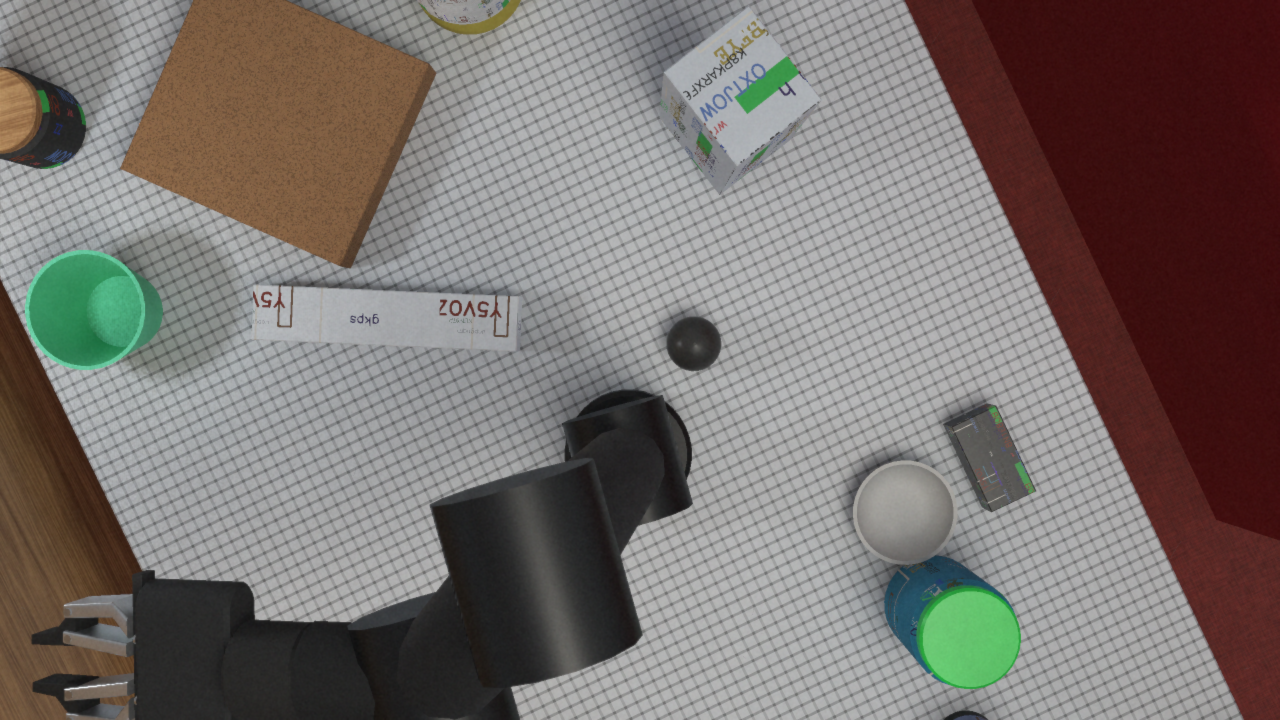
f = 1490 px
Operator: Not the pixel distance, the real one: how far is the bowl at (905,512) from the ball at (693,343)?
Options: 21.9 cm | 12.4 cm
Robot: 21.9 cm
Operator: Could you estimate how far the bowl at (905,512) is from the camera?
Options: 340.0 cm | 238.4 cm | 117.3 cm | 167.2 cm
Robot: 117.3 cm
Operator: what is distance of the ball at (693,343) to the camera
Options: 540.6 cm | 51.7 cm | 113.1 cm | 247.3 cm
Robot: 113.1 cm
Operator: Could you check if the spot at pixel (436,549) is closer to the camera than 280 cm?
Options: Yes | No
Robot: Yes
Operator: does the camera sit more than 180 cm from the box at (386,318)
Options: Yes | No
Robot: No
Operator: How far into the scene is the spot at pixel (995,407), counting from the camera?
Options: 475.9 cm | 114.2 cm | 971.5 cm | 233.2 cm
Robot: 114.2 cm
Operator: Which of the two, the spot at pixel (67,144) or the spot at pixel (301,629), is further from the camera?
Options: the spot at pixel (301,629) | the spot at pixel (67,144)
Robot: the spot at pixel (67,144)
